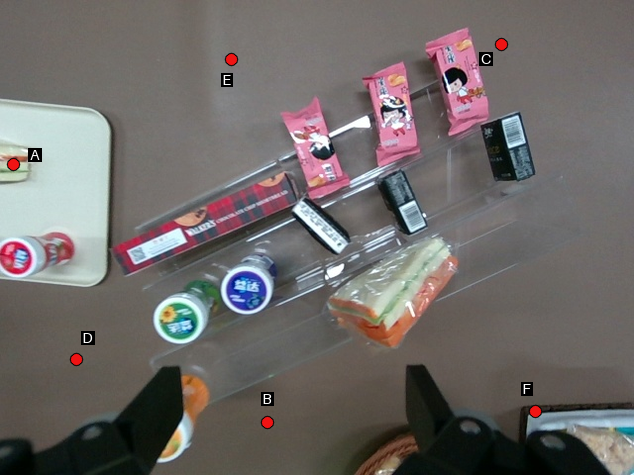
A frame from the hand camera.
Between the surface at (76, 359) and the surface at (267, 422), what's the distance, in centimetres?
About 32.2cm
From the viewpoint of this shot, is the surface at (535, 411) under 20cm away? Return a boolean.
False
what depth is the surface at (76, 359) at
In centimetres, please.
About 60.4cm
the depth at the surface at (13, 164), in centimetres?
About 55.2cm
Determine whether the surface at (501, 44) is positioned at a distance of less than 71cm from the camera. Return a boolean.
True
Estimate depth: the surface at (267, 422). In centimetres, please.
About 62.0cm
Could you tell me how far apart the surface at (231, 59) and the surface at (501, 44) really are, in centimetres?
About 38.9cm
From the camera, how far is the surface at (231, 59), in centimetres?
About 54.6cm
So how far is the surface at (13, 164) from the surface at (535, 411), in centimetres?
About 88.2cm
